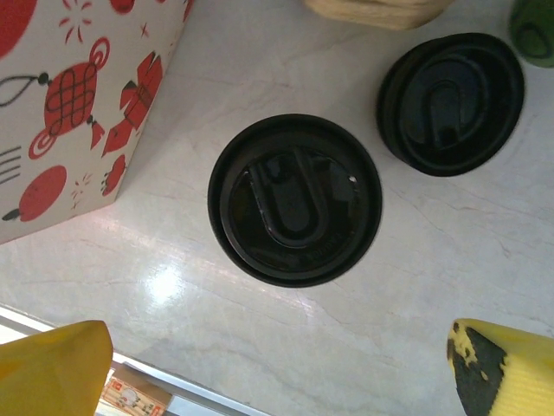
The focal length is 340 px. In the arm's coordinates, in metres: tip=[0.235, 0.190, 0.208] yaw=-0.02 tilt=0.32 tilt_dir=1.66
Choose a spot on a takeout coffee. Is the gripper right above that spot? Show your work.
Takeout coffee: pixel (294, 199)
Spot straight below the gripper: (283, 259)
Gap right in the image ≈ 0.006 m
Gap up in the image ≈ 0.030 m
Image right, in the arm's axes = (cos(yaw), sin(yaw)) = (cos(-0.02), sin(-0.02)) = (1.000, -0.020)
Image up, in the arm's axes = (-sin(yaw), cos(yaw)) = (0.020, 1.000)
Move = gap right * image right + gap up * image up = 0.006 * (1.000, -0.020) + 0.030 * (0.020, 1.000) = (0.007, 0.030) m
New position = tip + move = (0.235, 0.190) + (0.007, 0.030) = (0.242, 0.220) m
Length of the move = sqrt(0.007^2 + 0.030^2) = 0.031 m
Lined up (within 0.02 m)? 0.031 >= 0.02, so no
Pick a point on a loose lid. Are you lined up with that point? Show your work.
Loose lid: pixel (450, 101)
Spot straight below the gripper: (283, 259)
Gap right in the image ≈ 0.117 m
Gap up in the image ≈ 0.087 m
Image right, in the arm's axes = (cos(yaw), sin(yaw)) = (cos(-0.02), sin(-0.02)) = (1.000, -0.020)
Image up, in the arm's axes = (-sin(yaw), cos(yaw)) = (0.020, 1.000)
Move = gap right * image right + gap up * image up = 0.117 * (1.000, -0.020) + 0.087 * (0.020, 1.000) = (0.119, 0.085) m
New position = tip + move = (0.235, 0.190) + (0.119, 0.085) = (0.354, 0.275) m
Length of the move = sqrt(0.119^2 + 0.085^2) = 0.146 m
Lined up (within 0.02 m)? 0.146 >= 0.02, so no
